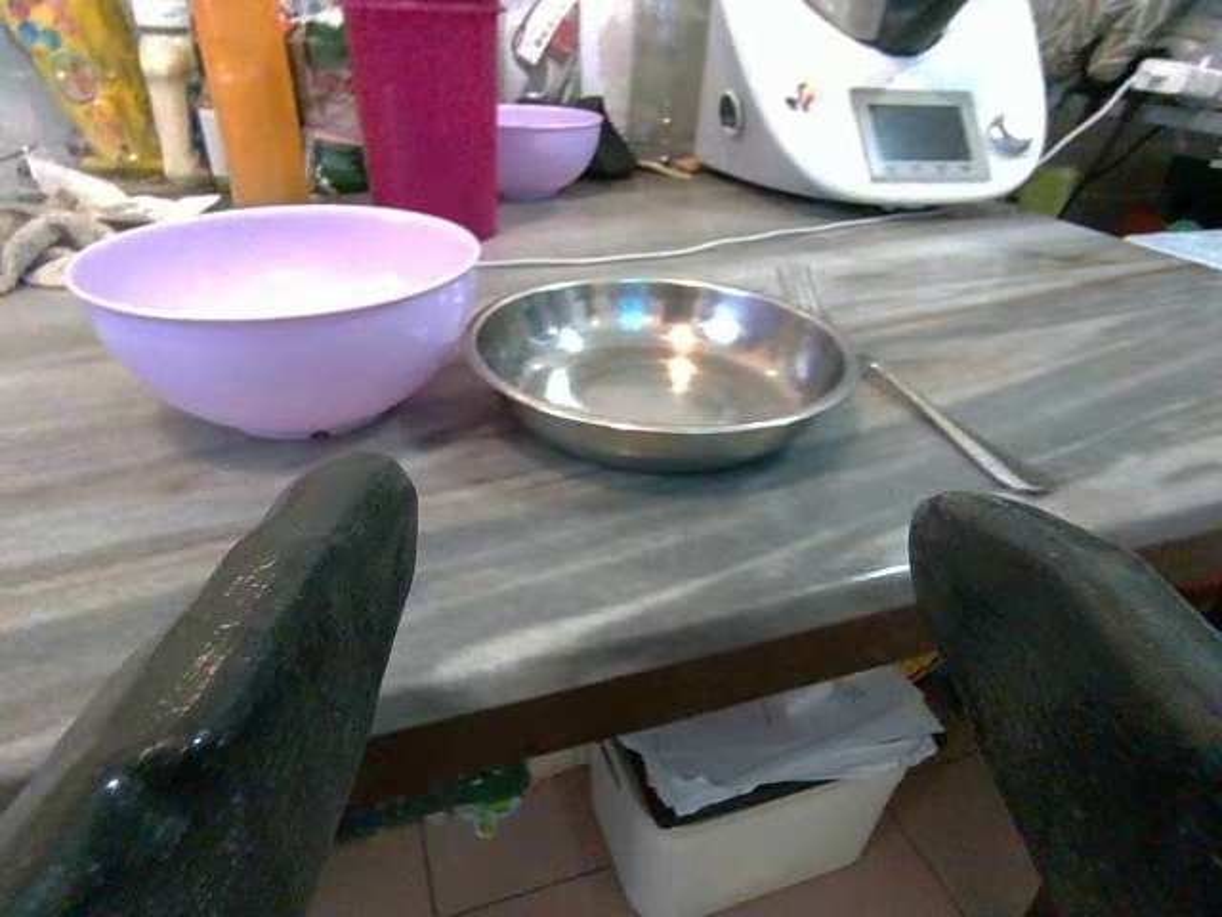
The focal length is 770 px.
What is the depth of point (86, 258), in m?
0.278
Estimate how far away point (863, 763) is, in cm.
75.4
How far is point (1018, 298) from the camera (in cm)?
47.8
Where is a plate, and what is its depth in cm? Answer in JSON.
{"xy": [661, 369], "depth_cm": 34.9}
